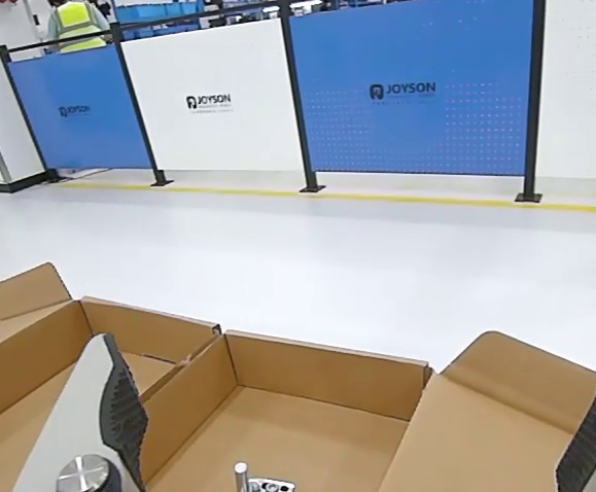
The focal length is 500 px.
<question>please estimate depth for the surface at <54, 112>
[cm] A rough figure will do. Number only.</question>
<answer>414</answer>
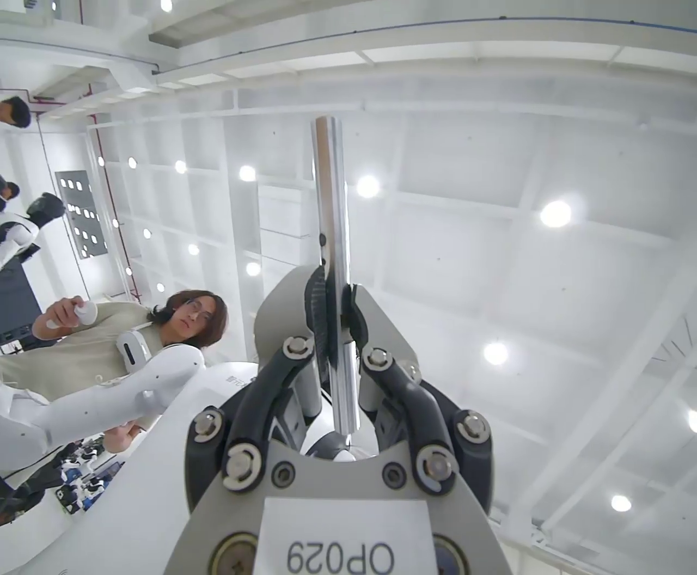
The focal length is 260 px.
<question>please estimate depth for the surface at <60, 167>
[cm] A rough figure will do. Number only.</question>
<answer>459</answer>
